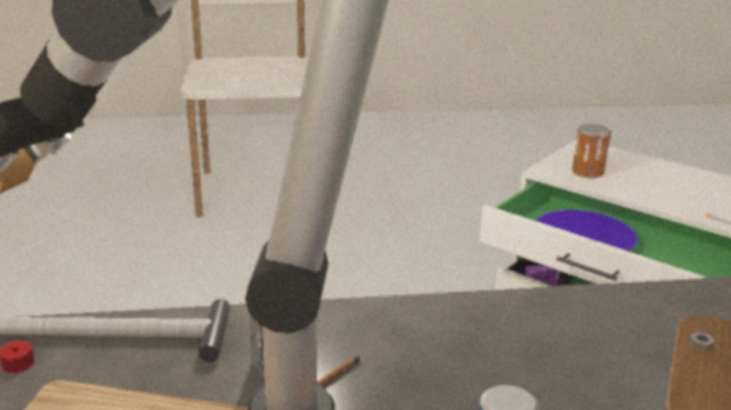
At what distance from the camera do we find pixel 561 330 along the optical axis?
3.550 ft

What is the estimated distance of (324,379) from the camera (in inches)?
37.65

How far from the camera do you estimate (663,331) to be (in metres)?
1.086

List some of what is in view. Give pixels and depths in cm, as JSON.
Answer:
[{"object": "gear", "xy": [16, 357], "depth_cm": 95.4}]

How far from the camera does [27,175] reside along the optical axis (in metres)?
0.775

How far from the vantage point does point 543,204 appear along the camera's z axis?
1940mm
